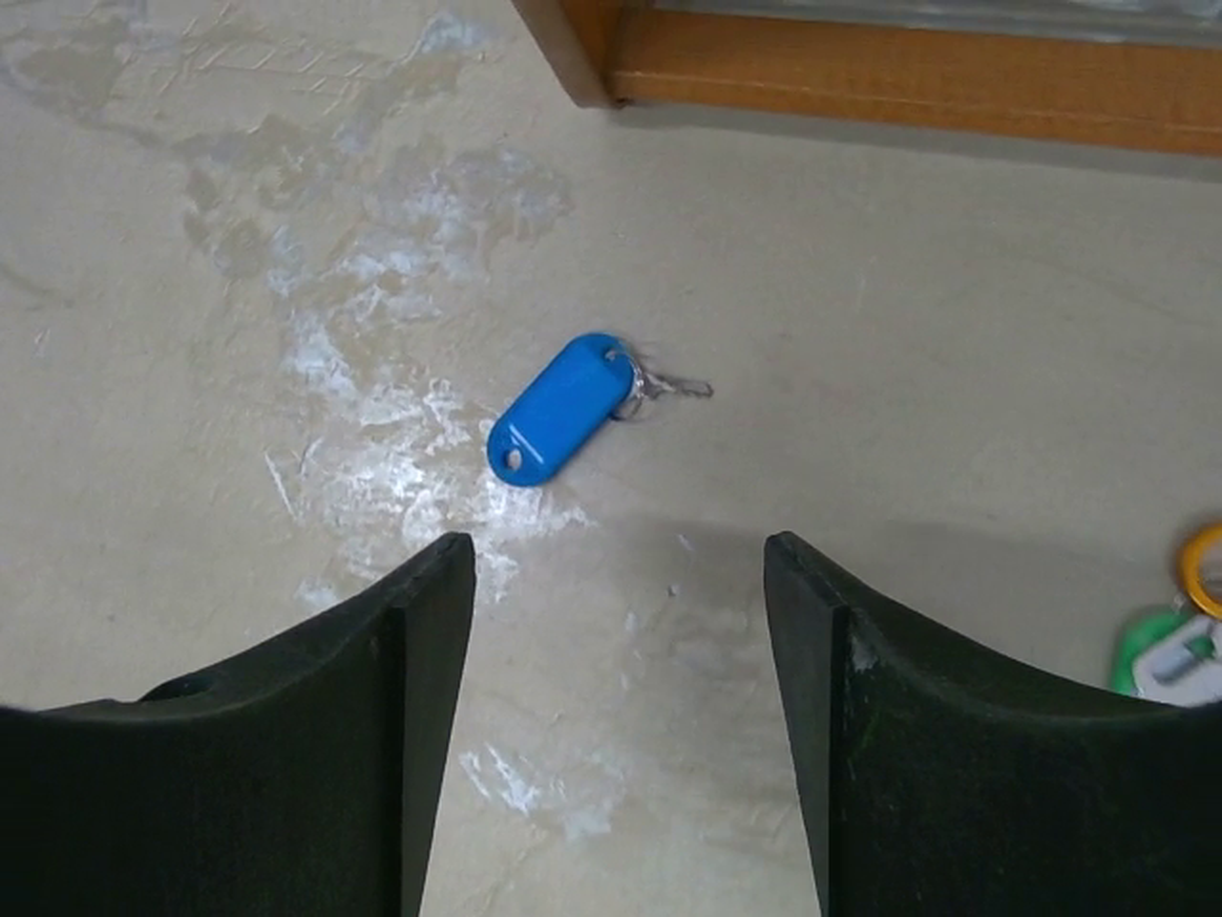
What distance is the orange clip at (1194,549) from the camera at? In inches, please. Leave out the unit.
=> 7
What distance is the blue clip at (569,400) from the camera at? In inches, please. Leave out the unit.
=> 8
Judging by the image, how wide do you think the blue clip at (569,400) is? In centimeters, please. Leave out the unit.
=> 2
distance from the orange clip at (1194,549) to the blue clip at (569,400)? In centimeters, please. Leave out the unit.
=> 15
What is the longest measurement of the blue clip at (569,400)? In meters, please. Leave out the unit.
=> 0.05
